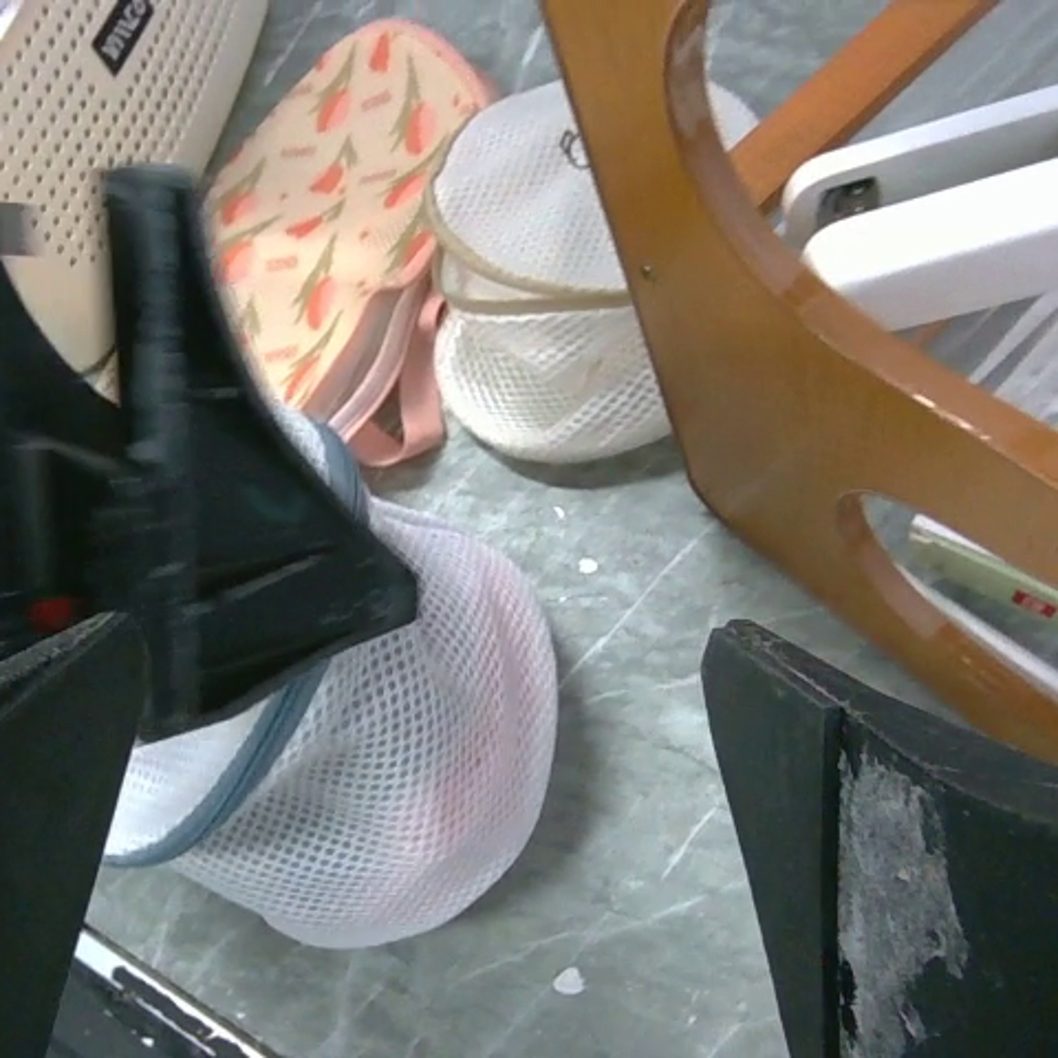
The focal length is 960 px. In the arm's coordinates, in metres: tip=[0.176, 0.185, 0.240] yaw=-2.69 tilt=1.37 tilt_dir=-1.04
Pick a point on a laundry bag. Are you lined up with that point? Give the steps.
Laundry bag: pixel (541, 353)
Where the gripper would land if lowered straight down: (671, 865)
Error right in the image ≈ -0.025 m
Error up in the image ≈ 0.194 m
Image right, in the arm's axes = (cos(yaw), sin(yaw)) = (cos(-2.69), sin(-2.69)) = (-0.900, -0.436)
Image up, in the arm's axes = (-sin(yaw), cos(yaw)) = (0.436, -0.900)
Move = error right * image right + error up * image up = -0.025 * (-0.900, -0.436) + 0.194 * (0.436, -0.900) = (0.107, -0.164) m
New position = tip + move = (0.176, 0.185) + (0.107, -0.164) = (0.283, 0.021) m
Distance to move = sqrt(0.107^2 + (-0.164)^2) = 0.196 m
Lined up (within 0.02 m)? 0.196 >= 0.02, so no
